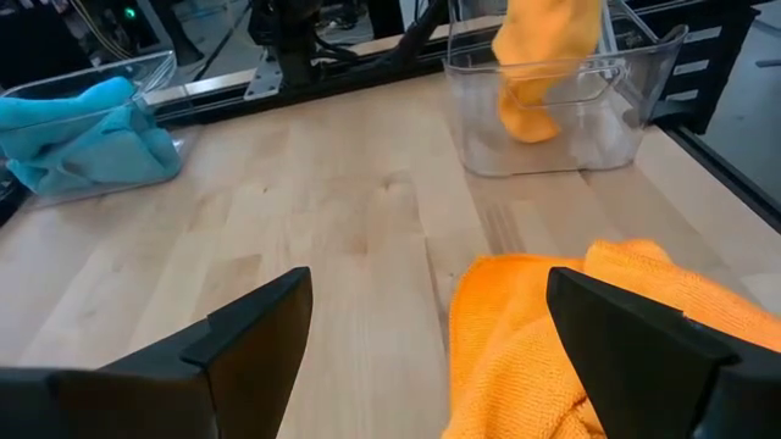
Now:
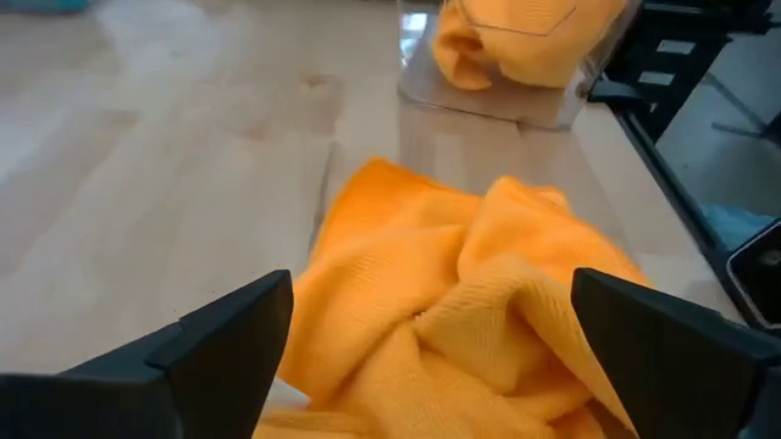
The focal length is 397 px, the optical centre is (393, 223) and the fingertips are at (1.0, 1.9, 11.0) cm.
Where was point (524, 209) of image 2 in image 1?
[626, 271]
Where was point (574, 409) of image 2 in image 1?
out of view
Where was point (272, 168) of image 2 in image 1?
[385, 279]
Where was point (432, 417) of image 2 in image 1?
out of view
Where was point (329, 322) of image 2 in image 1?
[505, 426]
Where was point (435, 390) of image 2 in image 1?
out of view
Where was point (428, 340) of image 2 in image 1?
[593, 425]
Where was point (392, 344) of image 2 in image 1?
[566, 434]
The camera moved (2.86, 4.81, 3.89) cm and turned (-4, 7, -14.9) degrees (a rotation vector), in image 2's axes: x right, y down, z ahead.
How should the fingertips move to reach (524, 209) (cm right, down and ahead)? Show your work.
In image 1: (626, 271)
Lens distortion: small
Without the rotation = (626, 271) rotated by (4, -7, 14.9) degrees = (548, 290)
Parallax in y = 290 − 209 = 81 px
Pixels from centre = 290 − 223 = 67 px
Depth = (focal length × move down − pixels from centre × move ahead) ÷ parallax = (397 × 4.81 − 67 × 3.89) ÷ 81 = (1909.57 − 260.63) ÷ 81 = 1648.94 ÷ 81 = 20.4 cm
Right of the camera = (x − centre x) × depth ÷ focal length = (524 − 393) × 20.4 ÷ 397 = 6.7 cm
Down from the camera = (y − centre y) × depth ÷ focal length = (209 − 223) × 20.4 ÷ 397 = -0.7 cm
From the fingertips = (right, down, depth) − fingertips = (6.7, -0.7, 20.4) − (1.0, 1.9, 11.0) = (5.7, -2.6, 9.4) cm
Between the fingers? no
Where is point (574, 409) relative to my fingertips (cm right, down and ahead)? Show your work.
In image 1: out of view, so can't triangulate
Estimated depth ≈ 14.7 cm
Right of the camera = (x − centre x) × depth ÷ focal length = (574 − 393) × 14.7 ÷ 397 = 6.7 cm
Down from the camera = (y − centre y) × depth ÷ focal length = (409 − 223) × 14.7 ÷ 397 = 6.9 cm
From the fingertips = (right, down, depth) − fingertips = (6.7, 6.9, 14.7) − (1.0, 1.9, 11.0) = (5.7, 5.0, 3.7) cm
Between the fingers? no
